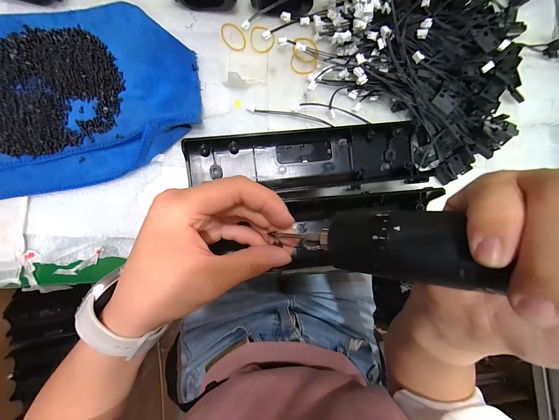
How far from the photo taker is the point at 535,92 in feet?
1.036

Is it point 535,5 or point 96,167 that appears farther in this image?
point 535,5

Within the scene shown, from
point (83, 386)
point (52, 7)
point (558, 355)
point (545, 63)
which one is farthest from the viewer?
point (545, 63)

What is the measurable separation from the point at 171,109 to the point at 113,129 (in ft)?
0.194

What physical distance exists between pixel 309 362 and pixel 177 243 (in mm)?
283

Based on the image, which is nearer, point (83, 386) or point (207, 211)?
point (207, 211)

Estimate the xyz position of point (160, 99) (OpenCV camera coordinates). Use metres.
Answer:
(-0.122, -0.114, 0.252)

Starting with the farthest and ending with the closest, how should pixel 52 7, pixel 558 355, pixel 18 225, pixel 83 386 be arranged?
pixel 52 7, pixel 18 225, pixel 83 386, pixel 558 355

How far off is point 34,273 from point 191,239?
206 millimetres

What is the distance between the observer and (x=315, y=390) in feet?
0.825

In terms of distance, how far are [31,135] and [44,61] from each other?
0.075 meters

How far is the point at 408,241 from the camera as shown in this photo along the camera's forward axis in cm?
10.7

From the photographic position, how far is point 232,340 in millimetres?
371

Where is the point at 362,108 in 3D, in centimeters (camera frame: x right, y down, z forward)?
(9.8, -11.9, 28.7)

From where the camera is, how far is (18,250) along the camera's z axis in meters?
0.226

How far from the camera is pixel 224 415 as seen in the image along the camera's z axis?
8.50 inches

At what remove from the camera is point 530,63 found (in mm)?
314

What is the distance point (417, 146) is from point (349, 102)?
0.095m

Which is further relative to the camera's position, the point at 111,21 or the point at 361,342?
the point at 361,342

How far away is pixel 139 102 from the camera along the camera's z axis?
24.9 cm

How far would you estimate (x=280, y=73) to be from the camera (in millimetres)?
278

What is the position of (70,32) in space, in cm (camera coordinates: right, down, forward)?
(-20.7, -17.5, 24.1)

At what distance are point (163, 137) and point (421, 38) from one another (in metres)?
0.288
